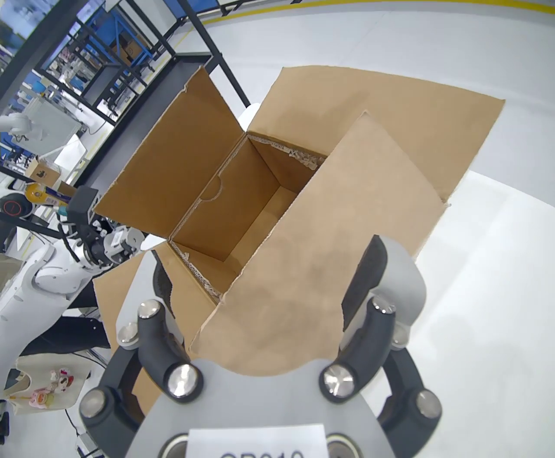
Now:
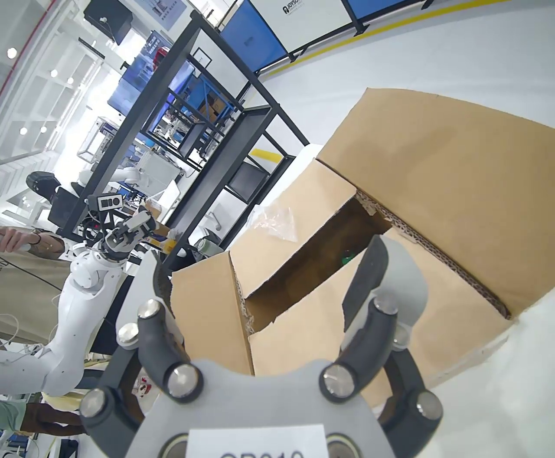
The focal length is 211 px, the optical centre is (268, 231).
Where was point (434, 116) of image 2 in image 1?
[390, 78]
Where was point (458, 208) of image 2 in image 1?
[407, 153]
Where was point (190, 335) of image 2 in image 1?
hidden
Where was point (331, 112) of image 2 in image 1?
[268, 78]
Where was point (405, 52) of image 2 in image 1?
[340, 30]
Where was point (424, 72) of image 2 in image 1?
[355, 54]
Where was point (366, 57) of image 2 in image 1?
[304, 27]
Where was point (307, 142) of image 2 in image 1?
[248, 103]
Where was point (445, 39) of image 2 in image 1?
[375, 26]
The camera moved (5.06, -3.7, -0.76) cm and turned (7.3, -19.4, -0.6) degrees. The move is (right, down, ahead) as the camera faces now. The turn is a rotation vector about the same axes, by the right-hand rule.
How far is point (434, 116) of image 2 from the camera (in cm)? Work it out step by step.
Same point in image 1: (390, 78)
Lens distortion: too large to triangulate
Depth by eye ≈ 20.3 cm
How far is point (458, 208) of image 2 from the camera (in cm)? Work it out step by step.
Same point in image 1: (407, 153)
Lens distortion: too large to triangulate
Depth by eye ≈ 16.6 cm
